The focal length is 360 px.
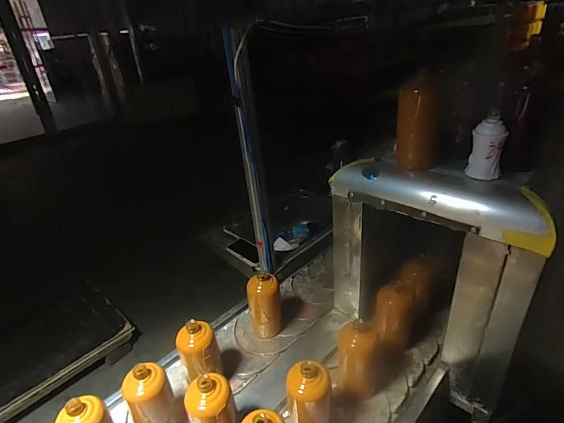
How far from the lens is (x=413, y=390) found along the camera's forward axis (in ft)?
2.596

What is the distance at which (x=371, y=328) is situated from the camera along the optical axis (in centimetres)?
74.1

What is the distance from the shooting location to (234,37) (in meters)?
0.879

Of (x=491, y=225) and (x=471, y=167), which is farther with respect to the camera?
(x=471, y=167)

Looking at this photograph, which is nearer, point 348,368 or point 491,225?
point 491,225

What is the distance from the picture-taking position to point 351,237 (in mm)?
847

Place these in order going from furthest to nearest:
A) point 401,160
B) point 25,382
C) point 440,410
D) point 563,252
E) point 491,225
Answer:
point 25,382
point 440,410
point 563,252
point 401,160
point 491,225

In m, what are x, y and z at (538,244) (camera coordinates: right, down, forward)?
(0.405, 0.052, 0.568)

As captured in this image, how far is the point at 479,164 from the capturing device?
2.169ft

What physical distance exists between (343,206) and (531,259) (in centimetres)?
36.9

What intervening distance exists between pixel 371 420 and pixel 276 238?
94.1 cm

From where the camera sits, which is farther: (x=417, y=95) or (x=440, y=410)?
(x=440, y=410)

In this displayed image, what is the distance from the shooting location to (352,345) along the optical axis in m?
0.746

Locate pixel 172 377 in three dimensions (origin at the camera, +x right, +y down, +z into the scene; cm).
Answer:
(-26.4, 40.0, 86.5)

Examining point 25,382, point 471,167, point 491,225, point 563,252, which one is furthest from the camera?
point 25,382

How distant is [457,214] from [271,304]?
49.5 cm

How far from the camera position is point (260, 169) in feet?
3.479

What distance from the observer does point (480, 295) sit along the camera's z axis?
2.268ft

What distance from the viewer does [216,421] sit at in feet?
2.064

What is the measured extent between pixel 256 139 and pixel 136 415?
0.715 meters

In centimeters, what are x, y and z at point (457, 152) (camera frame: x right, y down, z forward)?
(37.4, -12.6, 76.5)

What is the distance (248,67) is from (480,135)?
1.887 feet

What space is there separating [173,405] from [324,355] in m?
0.362
